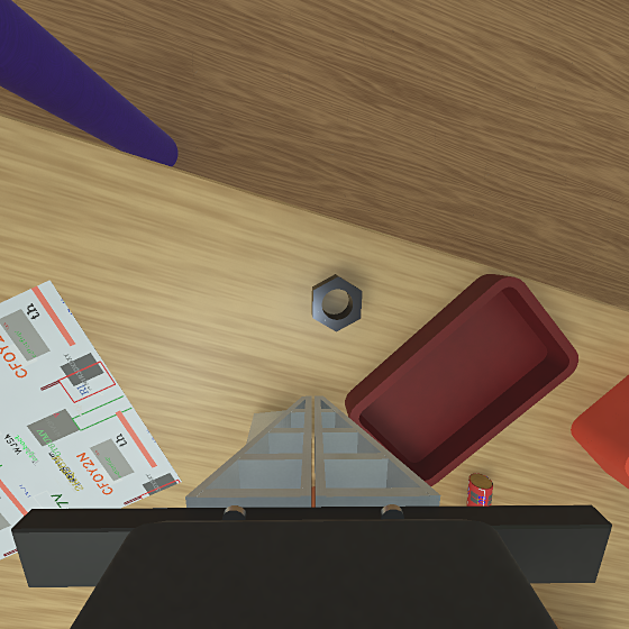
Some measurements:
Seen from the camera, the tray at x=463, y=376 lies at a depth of 280 millimeters.
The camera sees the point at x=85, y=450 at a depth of 277 millimeters.
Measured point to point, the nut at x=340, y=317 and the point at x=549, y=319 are 169 millimeters apart.
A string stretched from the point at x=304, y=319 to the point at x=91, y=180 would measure 193 millimeters.
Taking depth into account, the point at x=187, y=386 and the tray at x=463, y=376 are 249 millimeters apart.
